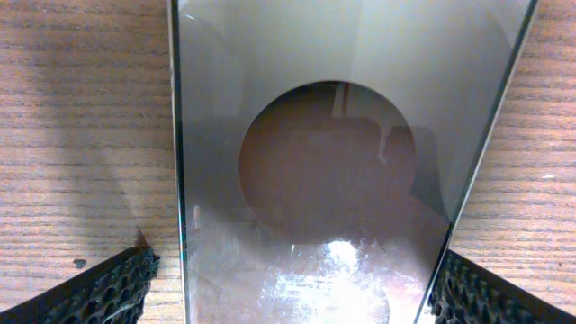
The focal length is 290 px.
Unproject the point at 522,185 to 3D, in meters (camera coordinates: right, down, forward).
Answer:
(0.072, 0.007, 0.089)

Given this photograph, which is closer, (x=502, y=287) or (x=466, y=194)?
(x=502, y=287)

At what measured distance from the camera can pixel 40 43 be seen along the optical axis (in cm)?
7.1

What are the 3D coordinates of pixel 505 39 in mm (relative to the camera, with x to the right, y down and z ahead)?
(54, -31, 73)

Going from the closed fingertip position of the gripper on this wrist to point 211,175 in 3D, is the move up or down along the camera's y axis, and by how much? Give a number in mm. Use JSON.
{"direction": "up", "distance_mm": 30}

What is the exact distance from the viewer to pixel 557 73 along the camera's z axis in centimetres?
7.7

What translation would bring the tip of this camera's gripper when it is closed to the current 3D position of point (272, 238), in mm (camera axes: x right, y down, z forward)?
(-5, -9, -2)

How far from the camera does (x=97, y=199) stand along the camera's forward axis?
3.44 inches

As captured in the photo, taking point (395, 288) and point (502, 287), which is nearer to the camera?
point (502, 287)

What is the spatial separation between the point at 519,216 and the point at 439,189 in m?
0.031

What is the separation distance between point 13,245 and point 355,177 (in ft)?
0.361

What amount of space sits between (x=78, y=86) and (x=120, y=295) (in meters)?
0.059

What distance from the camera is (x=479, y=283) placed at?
7.4 centimetres

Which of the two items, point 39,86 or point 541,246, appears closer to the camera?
point 39,86

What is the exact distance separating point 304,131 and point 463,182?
0.166 ft

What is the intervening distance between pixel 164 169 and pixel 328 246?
0.183 feet

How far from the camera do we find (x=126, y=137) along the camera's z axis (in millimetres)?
81

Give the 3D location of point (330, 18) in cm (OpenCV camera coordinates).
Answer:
(1.0, -3.5, 7.0)

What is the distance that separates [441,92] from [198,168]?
7.0 centimetres

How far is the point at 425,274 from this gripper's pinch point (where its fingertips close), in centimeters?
4.7

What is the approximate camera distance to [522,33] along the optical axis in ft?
0.240

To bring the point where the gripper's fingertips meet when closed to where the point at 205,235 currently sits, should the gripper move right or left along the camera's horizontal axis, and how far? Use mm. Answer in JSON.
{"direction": "left", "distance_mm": 26}

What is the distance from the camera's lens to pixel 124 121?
0.079 meters

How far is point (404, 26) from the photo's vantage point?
7.1cm

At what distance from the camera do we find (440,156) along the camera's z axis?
8.4cm
